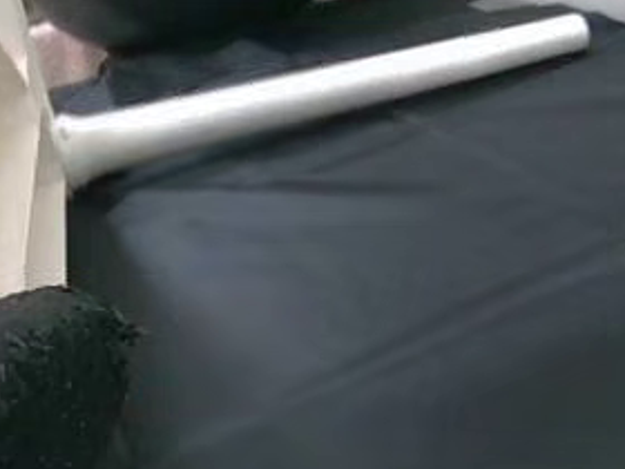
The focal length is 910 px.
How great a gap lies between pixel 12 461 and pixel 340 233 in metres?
0.415

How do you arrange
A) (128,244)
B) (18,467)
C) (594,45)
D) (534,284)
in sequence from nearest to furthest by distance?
(18,467), (534,284), (128,244), (594,45)

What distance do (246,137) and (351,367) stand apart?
29.1 centimetres

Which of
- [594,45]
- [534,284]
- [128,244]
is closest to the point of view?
[534,284]

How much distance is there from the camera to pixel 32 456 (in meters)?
0.077

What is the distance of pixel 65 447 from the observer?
8.5 cm

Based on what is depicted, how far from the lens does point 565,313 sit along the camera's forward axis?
14.96 inches

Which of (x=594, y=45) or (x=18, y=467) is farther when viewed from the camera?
(x=594, y=45)

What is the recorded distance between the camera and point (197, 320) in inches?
17.18

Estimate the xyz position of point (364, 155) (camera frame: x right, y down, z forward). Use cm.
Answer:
(3.2, -5.0, 57.3)

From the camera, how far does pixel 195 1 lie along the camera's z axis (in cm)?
86.2

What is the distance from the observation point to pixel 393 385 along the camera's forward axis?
361 mm

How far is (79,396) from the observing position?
0.295 ft

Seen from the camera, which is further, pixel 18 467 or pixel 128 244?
pixel 128 244

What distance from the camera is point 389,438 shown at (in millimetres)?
333

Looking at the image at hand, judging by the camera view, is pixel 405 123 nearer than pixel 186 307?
No

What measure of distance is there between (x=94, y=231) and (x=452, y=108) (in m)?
0.251

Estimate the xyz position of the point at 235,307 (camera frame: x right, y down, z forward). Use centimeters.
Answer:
(-3.9, 3.5, 44.0)

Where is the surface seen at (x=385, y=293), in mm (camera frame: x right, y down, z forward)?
(33, 28, 423)

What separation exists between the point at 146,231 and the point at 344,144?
0.479 feet

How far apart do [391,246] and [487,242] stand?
4.9cm

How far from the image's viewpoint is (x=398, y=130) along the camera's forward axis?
60.0 centimetres

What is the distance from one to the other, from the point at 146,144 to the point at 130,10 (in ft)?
0.996
